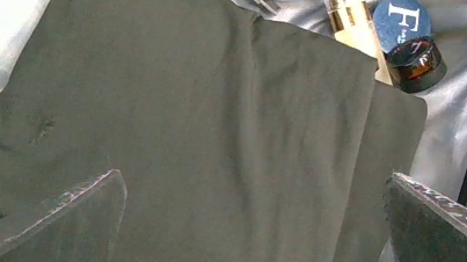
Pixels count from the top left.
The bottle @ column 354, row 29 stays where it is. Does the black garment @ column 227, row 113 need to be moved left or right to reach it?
right
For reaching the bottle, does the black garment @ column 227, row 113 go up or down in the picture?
up
